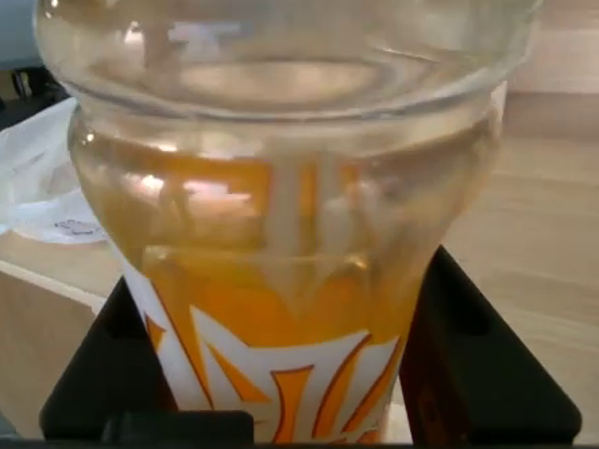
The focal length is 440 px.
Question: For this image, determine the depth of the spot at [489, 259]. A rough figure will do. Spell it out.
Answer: fourteen inches

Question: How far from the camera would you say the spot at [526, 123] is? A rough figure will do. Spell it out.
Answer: twenty inches

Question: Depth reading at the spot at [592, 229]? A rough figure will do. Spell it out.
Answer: fifteen inches

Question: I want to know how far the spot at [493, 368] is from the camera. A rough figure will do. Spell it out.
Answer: three inches

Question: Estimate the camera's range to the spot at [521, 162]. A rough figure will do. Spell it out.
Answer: eighteen inches

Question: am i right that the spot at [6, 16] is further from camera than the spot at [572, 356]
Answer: yes

